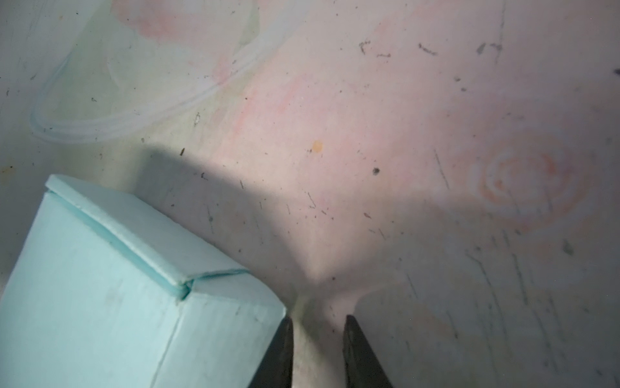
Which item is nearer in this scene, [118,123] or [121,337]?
[121,337]

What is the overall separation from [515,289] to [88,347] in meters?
0.166

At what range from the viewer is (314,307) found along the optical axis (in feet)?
0.342

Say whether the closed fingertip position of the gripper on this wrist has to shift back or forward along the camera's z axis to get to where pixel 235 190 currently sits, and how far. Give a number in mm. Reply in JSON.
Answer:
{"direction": "forward", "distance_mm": 32}

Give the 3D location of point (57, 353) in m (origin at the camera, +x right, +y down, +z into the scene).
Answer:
(-0.106, 0.057, 0.089)

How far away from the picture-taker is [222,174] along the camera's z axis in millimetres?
131

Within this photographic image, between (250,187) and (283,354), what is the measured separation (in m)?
0.080

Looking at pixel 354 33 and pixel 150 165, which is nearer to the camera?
pixel 354 33

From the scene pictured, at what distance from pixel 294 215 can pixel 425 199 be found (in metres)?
0.062

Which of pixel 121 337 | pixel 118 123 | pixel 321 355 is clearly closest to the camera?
pixel 121 337

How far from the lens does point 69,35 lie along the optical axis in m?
0.202

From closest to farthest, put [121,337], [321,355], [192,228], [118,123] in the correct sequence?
[121,337]
[321,355]
[192,228]
[118,123]

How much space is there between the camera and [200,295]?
0.076 m

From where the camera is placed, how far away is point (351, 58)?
117 mm

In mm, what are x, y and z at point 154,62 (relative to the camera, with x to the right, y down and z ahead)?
(-120, -98, 163)

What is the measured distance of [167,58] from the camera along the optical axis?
0.522 ft

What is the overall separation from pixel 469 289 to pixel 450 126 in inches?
2.58

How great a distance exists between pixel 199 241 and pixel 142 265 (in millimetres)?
40

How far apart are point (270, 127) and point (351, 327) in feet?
0.337

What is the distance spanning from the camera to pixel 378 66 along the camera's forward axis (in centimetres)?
11.2

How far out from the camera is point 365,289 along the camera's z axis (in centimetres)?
9.9

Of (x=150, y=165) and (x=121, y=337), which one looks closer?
(x=121, y=337)

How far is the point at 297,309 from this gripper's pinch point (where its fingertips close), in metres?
0.015

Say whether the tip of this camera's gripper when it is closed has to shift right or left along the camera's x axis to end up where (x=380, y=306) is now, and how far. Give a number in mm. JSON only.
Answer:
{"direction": "right", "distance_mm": 30}

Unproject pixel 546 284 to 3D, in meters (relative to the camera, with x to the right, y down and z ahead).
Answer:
(0.087, 0.028, 0.082)

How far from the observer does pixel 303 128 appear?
11.9 cm

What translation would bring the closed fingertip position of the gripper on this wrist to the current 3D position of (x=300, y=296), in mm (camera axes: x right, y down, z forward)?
(-6, -8, 13)
